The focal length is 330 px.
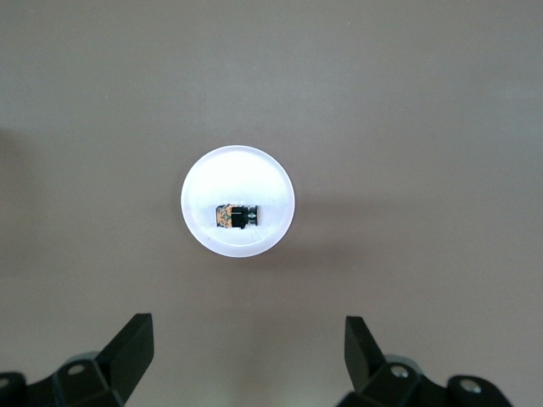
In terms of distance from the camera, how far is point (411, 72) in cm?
51.2

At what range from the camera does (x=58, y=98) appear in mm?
524

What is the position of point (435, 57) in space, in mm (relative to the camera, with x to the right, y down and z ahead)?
(253, -231, 508)

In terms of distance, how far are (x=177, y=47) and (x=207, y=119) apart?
0.118 m

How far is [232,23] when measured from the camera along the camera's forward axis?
1.650ft

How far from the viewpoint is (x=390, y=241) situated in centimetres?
56.0

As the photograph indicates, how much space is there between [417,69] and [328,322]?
0.449m

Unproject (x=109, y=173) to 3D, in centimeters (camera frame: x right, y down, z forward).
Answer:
(-27.3, -5.3, 54.5)

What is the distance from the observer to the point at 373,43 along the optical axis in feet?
1.657

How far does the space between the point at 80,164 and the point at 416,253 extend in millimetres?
588

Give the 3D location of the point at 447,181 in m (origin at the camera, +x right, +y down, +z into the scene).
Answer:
(0.288, -0.038, 0.541)

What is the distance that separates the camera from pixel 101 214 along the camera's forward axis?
558 millimetres

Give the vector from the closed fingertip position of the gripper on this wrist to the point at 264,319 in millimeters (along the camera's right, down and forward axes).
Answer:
(-6, 146, 425)

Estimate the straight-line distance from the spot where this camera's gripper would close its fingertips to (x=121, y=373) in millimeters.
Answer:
63

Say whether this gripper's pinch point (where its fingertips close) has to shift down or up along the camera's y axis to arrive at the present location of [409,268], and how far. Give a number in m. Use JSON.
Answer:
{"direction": "down", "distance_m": 0.050}

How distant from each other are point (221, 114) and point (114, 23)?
21.5 cm

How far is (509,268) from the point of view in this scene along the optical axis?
56.6 cm

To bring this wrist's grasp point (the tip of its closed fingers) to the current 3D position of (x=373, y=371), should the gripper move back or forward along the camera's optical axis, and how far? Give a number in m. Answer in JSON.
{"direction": "back", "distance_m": 0.052}

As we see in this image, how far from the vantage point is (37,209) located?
1.826ft

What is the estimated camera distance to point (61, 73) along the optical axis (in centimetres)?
51.8

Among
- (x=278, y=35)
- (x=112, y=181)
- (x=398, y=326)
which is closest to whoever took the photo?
(x=278, y=35)

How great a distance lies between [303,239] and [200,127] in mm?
252

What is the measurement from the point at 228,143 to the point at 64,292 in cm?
39.8

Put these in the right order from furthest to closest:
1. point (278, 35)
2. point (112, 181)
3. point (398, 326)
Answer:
point (398, 326) → point (112, 181) → point (278, 35)

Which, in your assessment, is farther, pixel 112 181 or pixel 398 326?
pixel 398 326

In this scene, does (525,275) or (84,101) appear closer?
(84,101)
